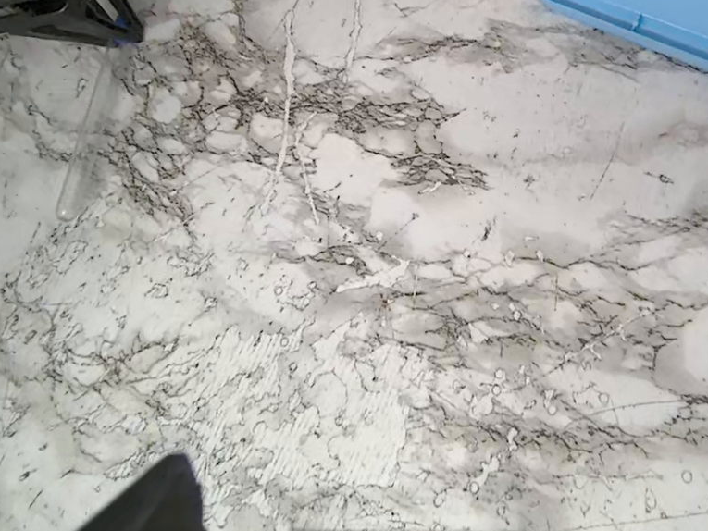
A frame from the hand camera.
- Find the real distance, not the image one, between the point at x=58, y=233 and the point at x=387, y=292. Roughly is fine.
- 246mm
- what is distance between the point at x=74, y=493 and the point at x=551, y=361
Roughly is fine.
- 287mm
- Is the point at x=58, y=233 more remote from the camera than the point at x=387, y=292? Return a boolean.
- true
- How far would I have to move to get from the point at x=267, y=509 to the point at x=599, y=43 in a straight line? Roughly is fine.
- 334mm
- The point at x=403, y=171 or the point at x=551, y=361: which one is nearer the camera?
- the point at x=551, y=361
- Range to the point at x=74, y=493? Roughly is fine.
- 441mm
- camera to the point at x=599, y=43 distance pls
Roughly is fine.
- 387mm
- How far away does the point at x=267, y=509 sit from the point where this was shot? Roughly is fine.
- 395mm
